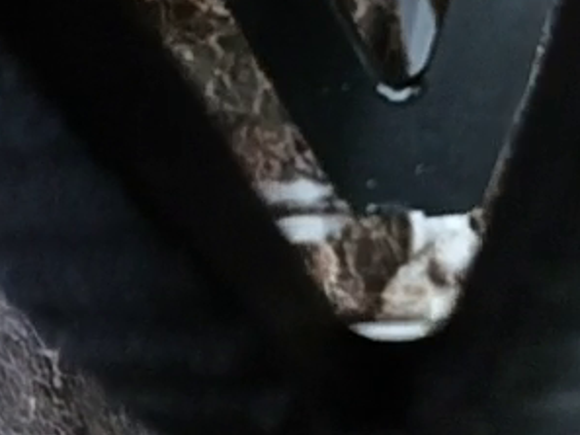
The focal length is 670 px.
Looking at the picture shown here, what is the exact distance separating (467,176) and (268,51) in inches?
1.01

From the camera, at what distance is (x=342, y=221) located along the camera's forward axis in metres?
0.094

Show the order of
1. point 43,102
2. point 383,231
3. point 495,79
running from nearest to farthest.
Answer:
point 43,102 → point 495,79 → point 383,231

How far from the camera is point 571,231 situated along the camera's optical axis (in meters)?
0.021

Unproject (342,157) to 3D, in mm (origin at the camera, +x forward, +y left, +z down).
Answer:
(73, -6, -7)

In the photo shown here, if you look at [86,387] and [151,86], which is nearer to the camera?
[151,86]

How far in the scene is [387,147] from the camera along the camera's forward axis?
0.072 metres

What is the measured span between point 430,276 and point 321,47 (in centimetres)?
4.0

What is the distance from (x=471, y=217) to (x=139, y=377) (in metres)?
0.072

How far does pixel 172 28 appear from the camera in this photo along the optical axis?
3.63 inches

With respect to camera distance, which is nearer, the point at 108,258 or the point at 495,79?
the point at 108,258

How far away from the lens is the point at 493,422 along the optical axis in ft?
0.087

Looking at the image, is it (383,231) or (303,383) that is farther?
(383,231)

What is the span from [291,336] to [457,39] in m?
0.048

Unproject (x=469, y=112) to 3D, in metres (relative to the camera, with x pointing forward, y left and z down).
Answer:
(0.068, -0.019, -0.011)

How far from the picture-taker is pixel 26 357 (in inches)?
4.21

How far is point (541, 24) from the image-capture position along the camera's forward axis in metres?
0.063

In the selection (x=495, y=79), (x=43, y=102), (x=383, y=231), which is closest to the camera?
(x=43, y=102)

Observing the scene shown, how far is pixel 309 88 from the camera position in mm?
70

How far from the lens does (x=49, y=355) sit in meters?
0.106

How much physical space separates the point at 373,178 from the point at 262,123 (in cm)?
2.5

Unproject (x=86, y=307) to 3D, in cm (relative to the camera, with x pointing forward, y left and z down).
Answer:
(2.4, 0.8, 0.3)
